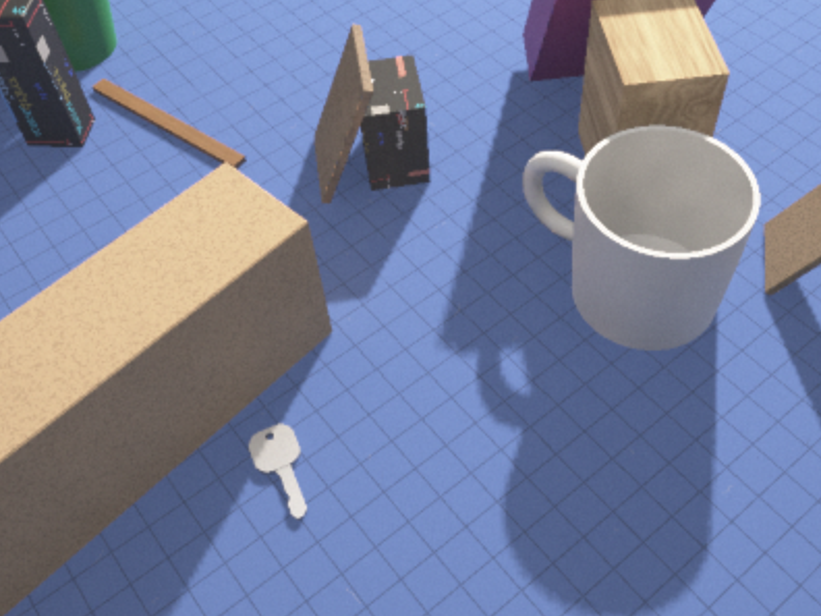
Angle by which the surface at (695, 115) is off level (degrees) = 90°
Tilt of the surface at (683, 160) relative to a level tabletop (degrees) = 89°
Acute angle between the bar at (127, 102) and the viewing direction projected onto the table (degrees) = 48°
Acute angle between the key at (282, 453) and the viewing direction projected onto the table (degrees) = 19°
